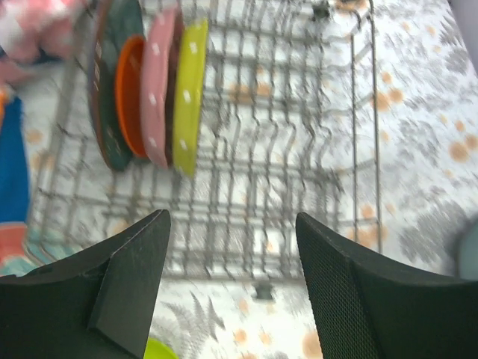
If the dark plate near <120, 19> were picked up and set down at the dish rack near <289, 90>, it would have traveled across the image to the right.
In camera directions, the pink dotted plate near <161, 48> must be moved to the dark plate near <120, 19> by 53 millimetres left, 49 millimetres up and 37 millimetres forward.
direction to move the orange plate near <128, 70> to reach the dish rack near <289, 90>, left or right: right
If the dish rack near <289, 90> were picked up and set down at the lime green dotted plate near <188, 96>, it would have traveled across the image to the left.
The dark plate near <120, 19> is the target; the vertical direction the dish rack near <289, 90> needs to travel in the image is up.
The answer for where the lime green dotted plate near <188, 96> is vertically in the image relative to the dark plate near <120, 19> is down.
